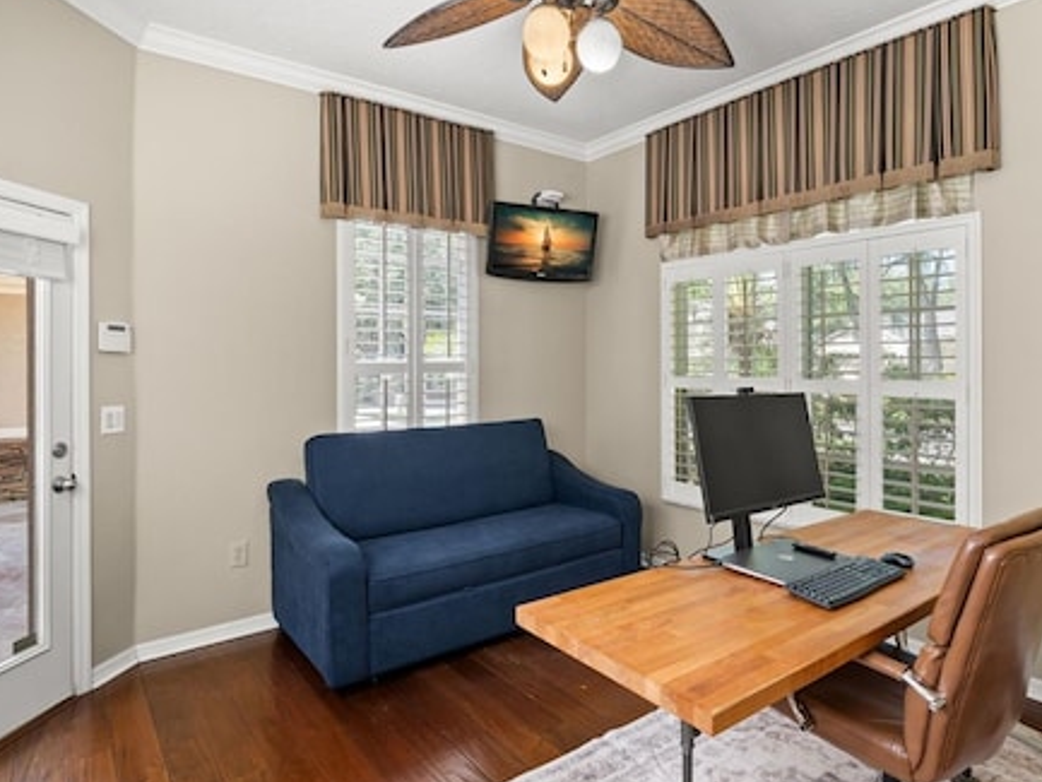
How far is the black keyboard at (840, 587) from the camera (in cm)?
166.0
